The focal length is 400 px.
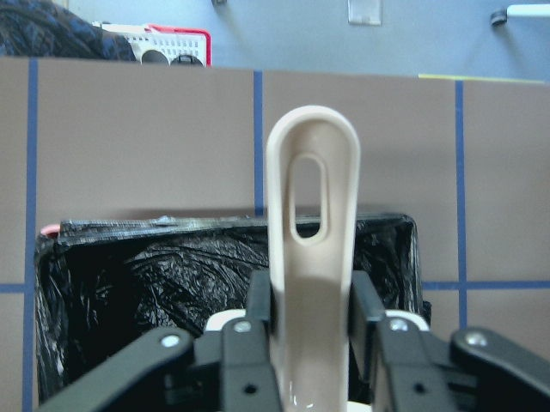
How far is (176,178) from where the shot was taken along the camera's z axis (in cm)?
42.4

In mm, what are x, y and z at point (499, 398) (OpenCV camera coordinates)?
(53, 46, 94)

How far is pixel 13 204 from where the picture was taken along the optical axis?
1.324 ft

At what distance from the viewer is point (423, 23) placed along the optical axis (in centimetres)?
140.7

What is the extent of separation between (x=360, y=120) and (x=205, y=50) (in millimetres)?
783

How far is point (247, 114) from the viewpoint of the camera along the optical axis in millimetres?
436

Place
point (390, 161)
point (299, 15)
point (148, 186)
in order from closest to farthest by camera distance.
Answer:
point (148, 186), point (390, 161), point (299, 15)

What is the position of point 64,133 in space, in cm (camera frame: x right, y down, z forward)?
(-22.3, -7.4, 41.3)

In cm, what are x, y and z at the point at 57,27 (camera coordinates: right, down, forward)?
(-52.3, -42.1, 93.4)

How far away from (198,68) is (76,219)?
0.20 m

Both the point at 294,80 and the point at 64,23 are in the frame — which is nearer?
the point at 294,80

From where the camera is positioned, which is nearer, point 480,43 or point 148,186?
point 148,186

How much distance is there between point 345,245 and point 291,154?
38mm

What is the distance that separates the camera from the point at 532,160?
468 mm

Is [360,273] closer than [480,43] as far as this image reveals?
Yes

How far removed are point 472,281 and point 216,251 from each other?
0.29m

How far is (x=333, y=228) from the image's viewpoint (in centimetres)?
14.7

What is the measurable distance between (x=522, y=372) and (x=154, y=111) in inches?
16.08

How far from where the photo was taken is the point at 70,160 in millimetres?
412

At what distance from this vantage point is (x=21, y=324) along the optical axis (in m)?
0.39

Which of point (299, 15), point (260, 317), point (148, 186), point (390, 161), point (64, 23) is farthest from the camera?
point (299, 15)

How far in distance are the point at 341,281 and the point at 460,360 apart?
0.177 feet

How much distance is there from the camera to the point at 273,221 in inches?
5.54
